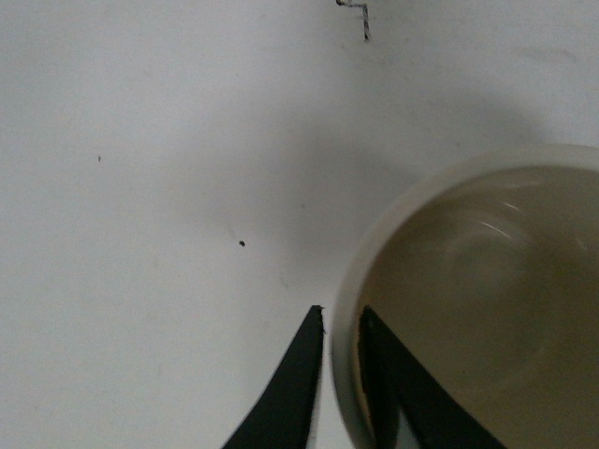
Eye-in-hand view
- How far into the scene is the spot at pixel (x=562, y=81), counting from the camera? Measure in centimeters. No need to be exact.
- 16 centimeters
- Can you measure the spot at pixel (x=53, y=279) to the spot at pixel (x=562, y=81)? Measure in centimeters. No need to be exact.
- 25 centimeters
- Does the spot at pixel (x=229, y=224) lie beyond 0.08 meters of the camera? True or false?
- true
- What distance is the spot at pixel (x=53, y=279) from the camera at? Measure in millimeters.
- 186 millimeters
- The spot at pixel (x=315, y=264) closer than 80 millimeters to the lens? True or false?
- false
